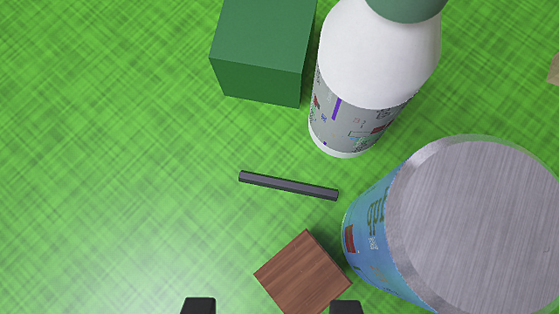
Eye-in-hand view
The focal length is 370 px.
(1) teleop check: sideways distance from claw to the cube at (302, 276)?
Solution: right: 0.015 m
(2) In the wrist camera, up or down from the end effector centerline, how far is the can at (461, 228)?
[1] up: 0.022 m
[2] down: 0.022 m
Solution: 1
(3) Relative to the fingertips, is the bottle at (370, 69) or the driver bit at (288, 185) nearer?
[1] the bottle
[2] the driver bit
Solution: 1
(4) Across and up/down, how far is the block at (264, 49) from where the TCP is pointing?
[1] left: 0.007 m and up: 0.079 m
[2] left: 0.007 m and down: 0.079 m
Solution: 1
(5) Determine whether the gripper is lined up with the point at (144, 215) to a tolerance of 0.04 m.
[1] Yes
[2] No
Solution: 2
(6) Which one are the fingertips closer to: the point at (215, 295) or the point at (134, 163)?
[1] the point at (134, 163)
[2] the point at (215, 295)
Solution: 2
(7) The cube at (302, 276) — how far ahead of the fingertips along the approach axis?
[1] 0.161 m
[2] 0.034 m
[3] 0.074 m
Solution: 3
(8) Relative to where the hand is now, is the can at (461, 228) left or right?
[1] right
[2] left
Solution: 1
